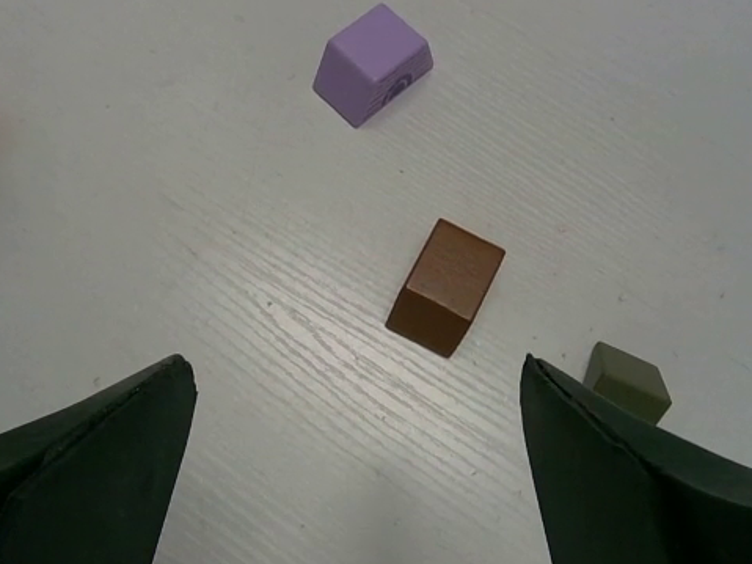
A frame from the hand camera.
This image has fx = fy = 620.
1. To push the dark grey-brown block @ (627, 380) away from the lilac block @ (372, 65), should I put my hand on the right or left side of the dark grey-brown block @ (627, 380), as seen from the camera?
left
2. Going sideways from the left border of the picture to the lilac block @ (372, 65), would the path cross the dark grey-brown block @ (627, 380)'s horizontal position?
no
